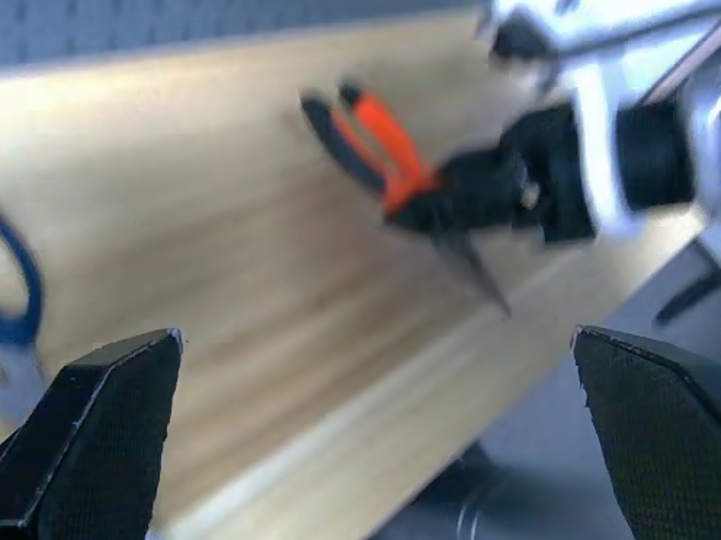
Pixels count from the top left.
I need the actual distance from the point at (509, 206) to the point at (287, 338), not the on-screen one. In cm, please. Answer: 13.1 centimeters
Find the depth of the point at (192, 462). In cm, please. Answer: 25.0 centimeters
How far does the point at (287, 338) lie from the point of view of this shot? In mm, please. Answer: 304 millimeters
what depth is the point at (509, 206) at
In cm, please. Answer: 28.0 centimeters
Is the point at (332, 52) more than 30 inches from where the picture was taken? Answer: no
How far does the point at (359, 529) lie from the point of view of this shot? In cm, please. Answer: 27.0 centimeters
